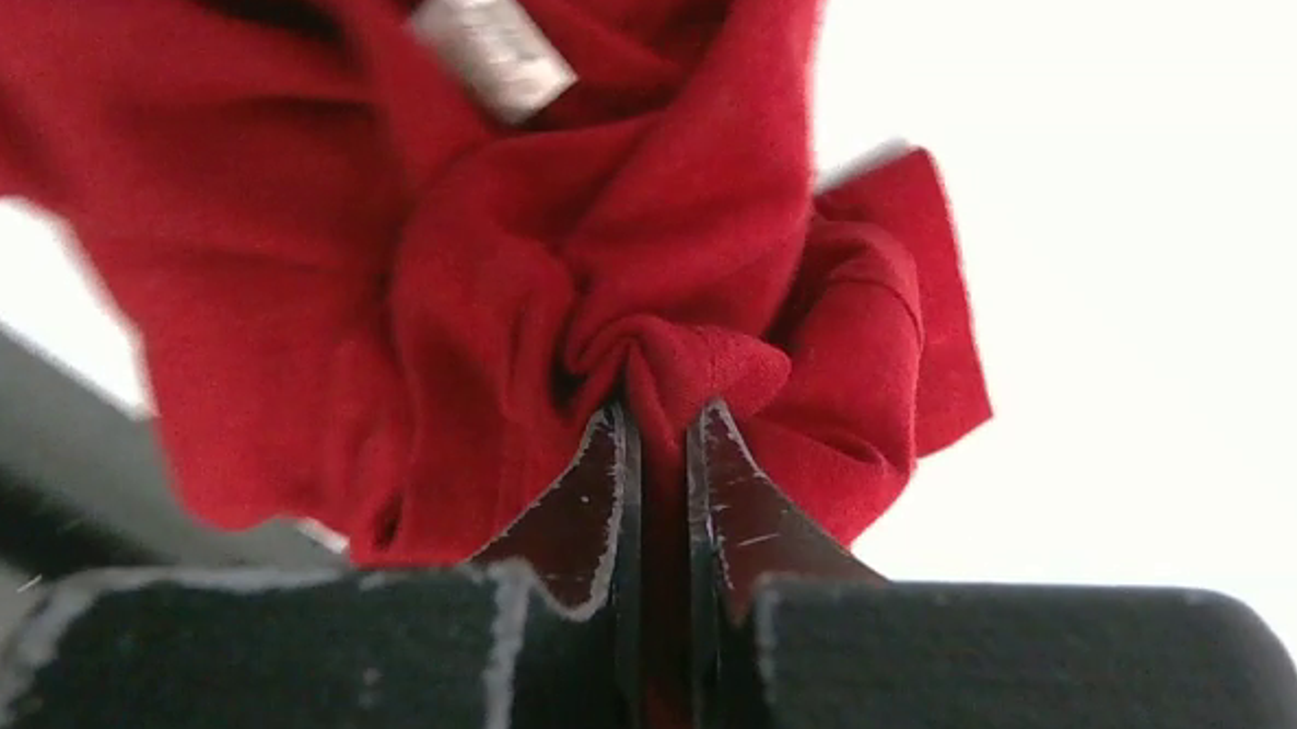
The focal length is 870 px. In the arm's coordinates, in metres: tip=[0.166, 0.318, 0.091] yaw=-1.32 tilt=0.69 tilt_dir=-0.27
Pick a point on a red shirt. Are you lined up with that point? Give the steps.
Red shirt: at (687, 375)
Going straight down, the gripper lands at: (539, 276)
Error right in the picture ≈ 0.000 m
Error up in the picture ≈ 0.008 m, ignoring height (the point only appears below the landing spot because of the viewpoint)
Picture right, in the arm's axes = (cos(yaw), sin(yaw)) = (cos(-1.32), sin(-1.32)) = (0.248, -0.969)
Picture up, in the arm's axes = (-sin(yaw), cos(yaw)) = (0.969, 0.248)
Move = error right · picture right + error up · picture up = 0.000 · (0.248, -0.969) + 0.008 · (0.969, 0.248) = (0.008, 0.002) m
Goal = tip + move = (0.166, 0.318) + (0.008, 0.002) = (0.174, 0.320) m
Length of the move = √(0.008² + 0.002²) = 0.008 m
Lined up (within 0.02 m)? 0.008 < 0.02, so yes
